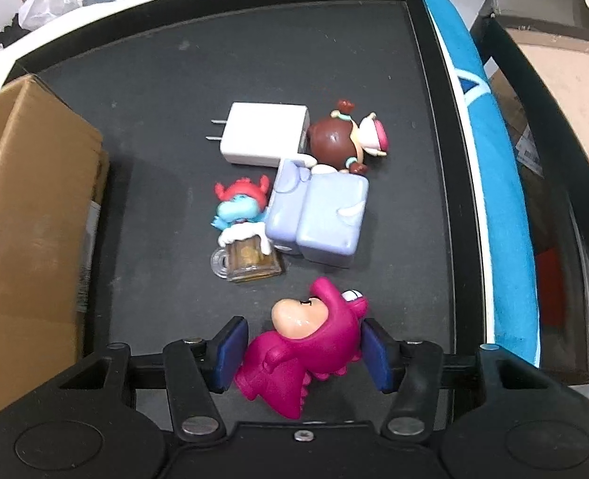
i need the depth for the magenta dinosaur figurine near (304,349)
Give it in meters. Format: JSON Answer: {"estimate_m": 0.124}
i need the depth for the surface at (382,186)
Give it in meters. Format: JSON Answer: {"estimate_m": 0.202}
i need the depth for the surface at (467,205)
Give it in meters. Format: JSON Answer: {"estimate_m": 0.168}
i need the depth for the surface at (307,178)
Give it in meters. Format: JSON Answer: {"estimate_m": 0.165}
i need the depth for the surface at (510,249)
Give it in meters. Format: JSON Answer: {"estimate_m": 0.178}
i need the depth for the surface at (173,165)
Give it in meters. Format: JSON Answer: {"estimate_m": 0.224}
